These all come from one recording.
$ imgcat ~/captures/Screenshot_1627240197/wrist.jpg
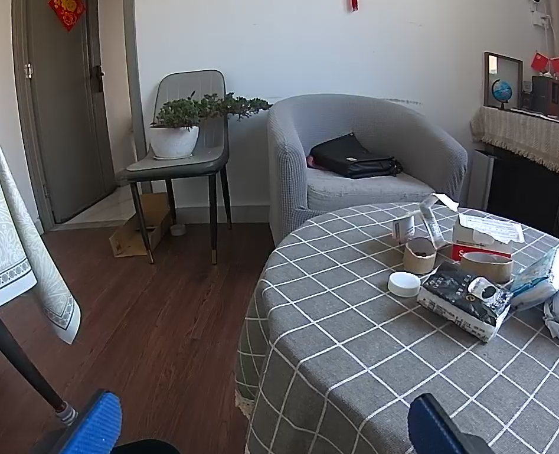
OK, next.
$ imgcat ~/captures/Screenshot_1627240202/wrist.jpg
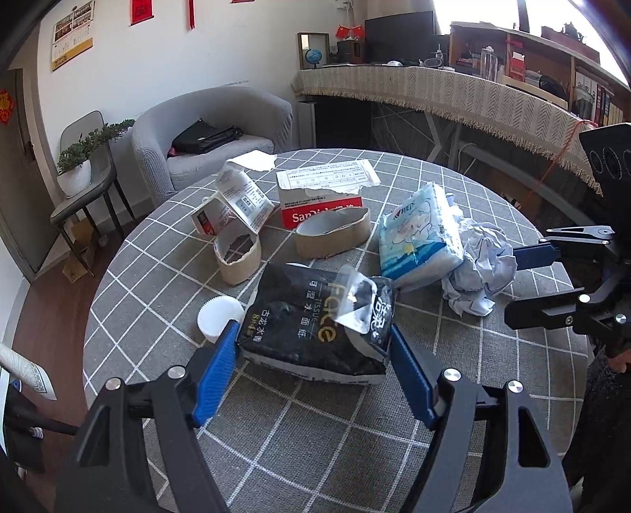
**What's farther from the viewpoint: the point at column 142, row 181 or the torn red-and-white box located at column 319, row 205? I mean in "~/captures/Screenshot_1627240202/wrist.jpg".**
The point at column 142, row 181.

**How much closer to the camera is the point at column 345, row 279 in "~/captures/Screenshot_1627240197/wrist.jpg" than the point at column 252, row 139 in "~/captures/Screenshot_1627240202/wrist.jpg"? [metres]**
0.67 m.

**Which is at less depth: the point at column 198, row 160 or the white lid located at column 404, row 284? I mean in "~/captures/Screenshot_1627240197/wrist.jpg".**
The white lid located at column 404, row 284.

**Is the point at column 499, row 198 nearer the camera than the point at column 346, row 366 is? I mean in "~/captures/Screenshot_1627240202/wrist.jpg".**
Nope.

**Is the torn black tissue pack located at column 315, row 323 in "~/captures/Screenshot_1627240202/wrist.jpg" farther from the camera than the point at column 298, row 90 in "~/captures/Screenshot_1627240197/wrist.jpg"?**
Nope.

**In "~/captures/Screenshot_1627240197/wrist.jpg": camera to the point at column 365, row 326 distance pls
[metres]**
0.27 m.

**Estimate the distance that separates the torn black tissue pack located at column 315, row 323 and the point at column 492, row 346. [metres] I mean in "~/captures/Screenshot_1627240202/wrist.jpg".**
0.12 m.

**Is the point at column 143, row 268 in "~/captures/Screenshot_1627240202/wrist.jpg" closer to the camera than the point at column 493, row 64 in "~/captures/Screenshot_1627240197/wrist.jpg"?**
Yep.

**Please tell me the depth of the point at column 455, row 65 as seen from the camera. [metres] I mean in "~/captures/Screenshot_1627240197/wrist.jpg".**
1.57 m.

